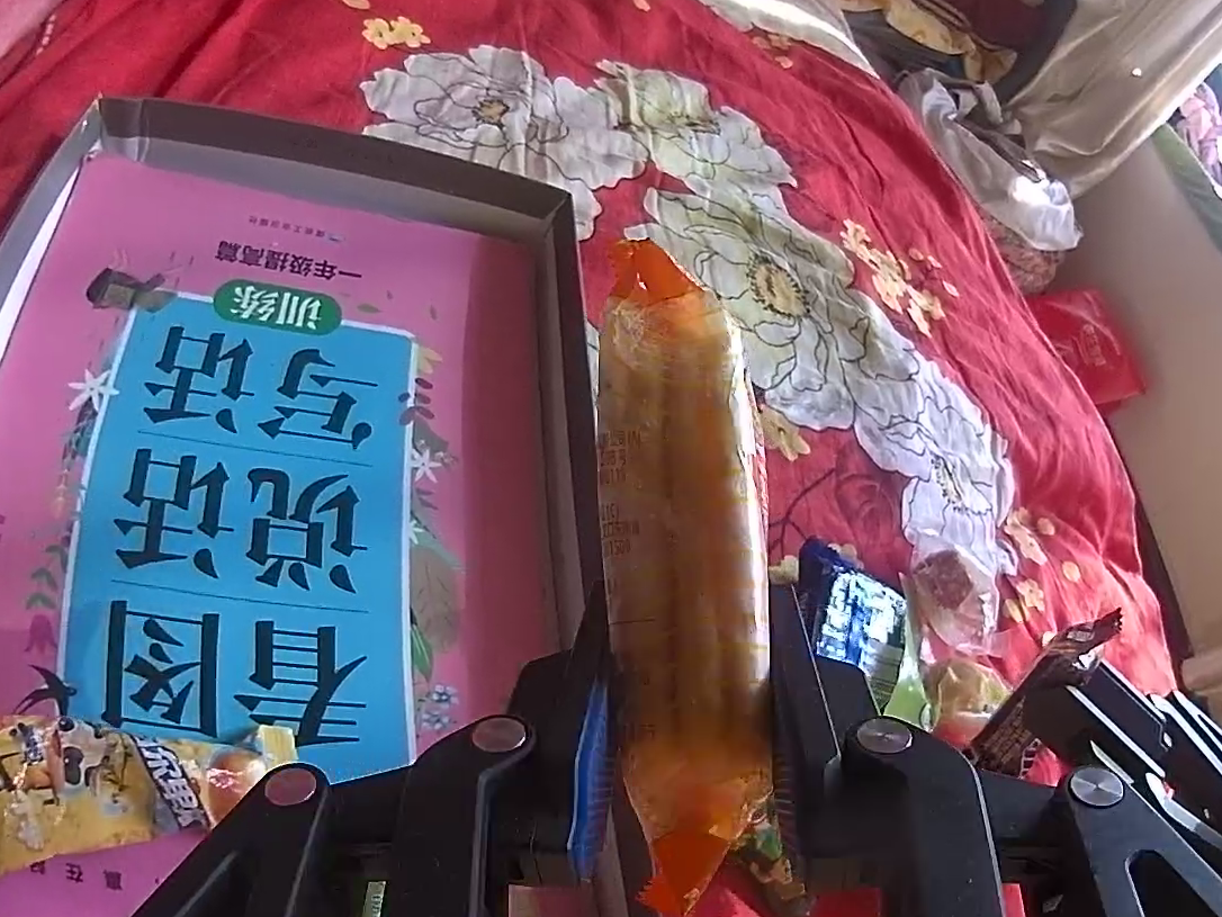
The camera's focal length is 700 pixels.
Tell me the width of the orange snack pack at (679, 421) in the real world. (in cm) Answer: 2.3 centimeters
